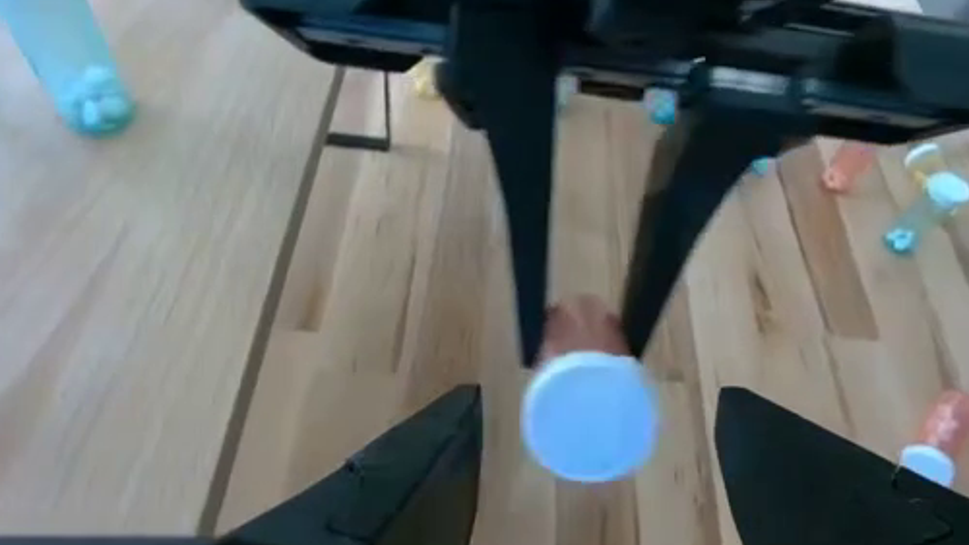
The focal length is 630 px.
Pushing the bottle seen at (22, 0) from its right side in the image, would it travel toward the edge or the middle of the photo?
the edge
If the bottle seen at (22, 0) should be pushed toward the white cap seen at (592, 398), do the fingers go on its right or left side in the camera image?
left
